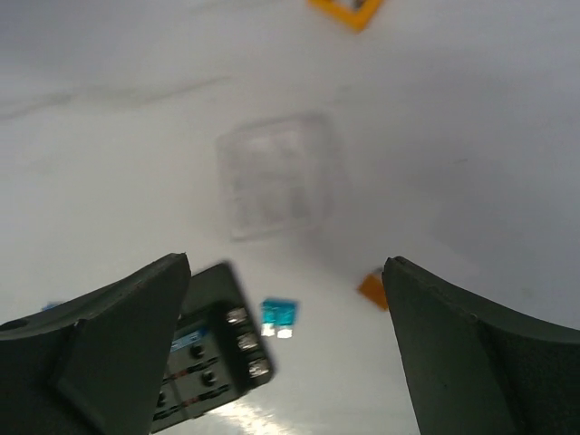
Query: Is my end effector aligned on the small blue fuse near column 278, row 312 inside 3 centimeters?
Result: No.
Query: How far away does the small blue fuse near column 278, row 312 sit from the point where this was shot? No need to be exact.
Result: About 20 centimeters.
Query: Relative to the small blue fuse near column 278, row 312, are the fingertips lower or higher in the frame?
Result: Higher.
